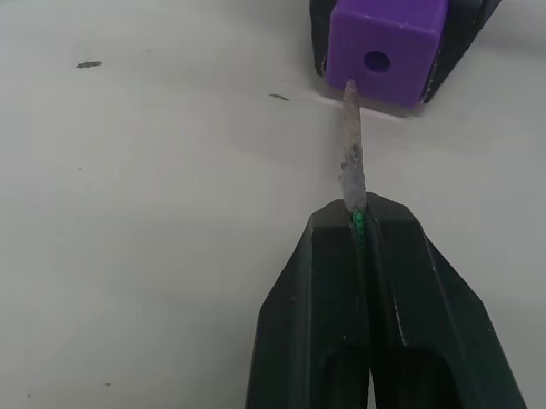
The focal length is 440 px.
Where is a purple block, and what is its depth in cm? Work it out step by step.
Pixel: (388, 15)
Edge pixels: (332, 15), (438, 41)
Apparent size = sqrt((438 - 332)^2 + (41 - 15)^2) = 109 px
Physical size ≈ 2.8 cm
Depth = focal length * physical size / apparent size = 440 * 2.8 / 109 = 11.3 cm
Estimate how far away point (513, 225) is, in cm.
11.9
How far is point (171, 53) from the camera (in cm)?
14.4
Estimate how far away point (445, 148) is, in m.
0.13
